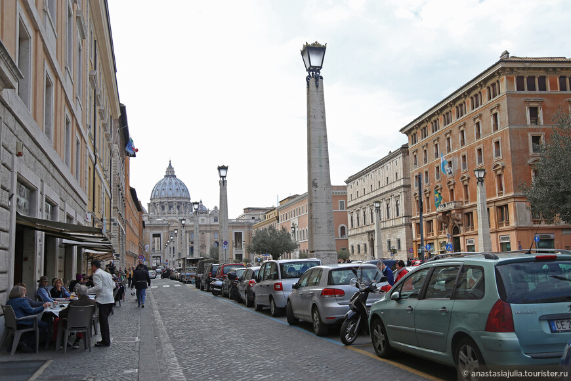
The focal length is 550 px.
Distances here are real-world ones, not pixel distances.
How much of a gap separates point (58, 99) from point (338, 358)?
11.7 m

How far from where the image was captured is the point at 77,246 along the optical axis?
22.4 m

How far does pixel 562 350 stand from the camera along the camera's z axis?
5.72 m

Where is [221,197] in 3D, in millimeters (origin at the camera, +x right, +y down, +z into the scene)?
(-4675, 503, 40438)

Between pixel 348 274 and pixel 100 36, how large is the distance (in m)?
24.7

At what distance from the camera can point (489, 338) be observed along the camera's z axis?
574cm

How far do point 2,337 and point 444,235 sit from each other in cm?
5237

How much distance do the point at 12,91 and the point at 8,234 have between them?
252 cm

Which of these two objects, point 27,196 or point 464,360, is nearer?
point 464,360

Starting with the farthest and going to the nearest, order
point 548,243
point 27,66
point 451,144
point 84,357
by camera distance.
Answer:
1. point 451,144
2. point 548,243
3. point 27,66
4. point 84,357

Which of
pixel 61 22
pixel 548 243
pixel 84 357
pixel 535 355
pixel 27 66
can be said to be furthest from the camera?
pixel 548 243

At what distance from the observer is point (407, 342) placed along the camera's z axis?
763 centimetres

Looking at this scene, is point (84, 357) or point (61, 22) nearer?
point (84, 357)

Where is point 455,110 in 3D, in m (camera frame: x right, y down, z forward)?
(17.15, -8.03, 55.75)

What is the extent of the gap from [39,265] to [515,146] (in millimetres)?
41533

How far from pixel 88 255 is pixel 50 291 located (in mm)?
15380

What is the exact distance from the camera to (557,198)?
111 ft

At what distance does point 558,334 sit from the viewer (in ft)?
18.9

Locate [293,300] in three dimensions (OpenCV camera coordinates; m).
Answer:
(0.18, 2.67, 13.42)

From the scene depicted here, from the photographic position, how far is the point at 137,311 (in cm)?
2002

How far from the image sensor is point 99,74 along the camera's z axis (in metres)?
32.2

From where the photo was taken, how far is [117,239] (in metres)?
44.1

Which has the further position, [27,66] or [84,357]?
[27,66]
